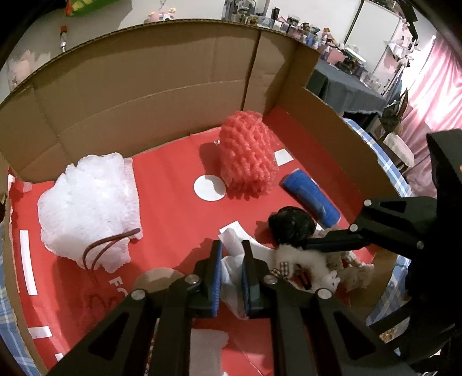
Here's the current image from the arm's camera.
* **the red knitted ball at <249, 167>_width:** 5.0 centimetres
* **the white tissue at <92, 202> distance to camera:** 8.4 centimetres
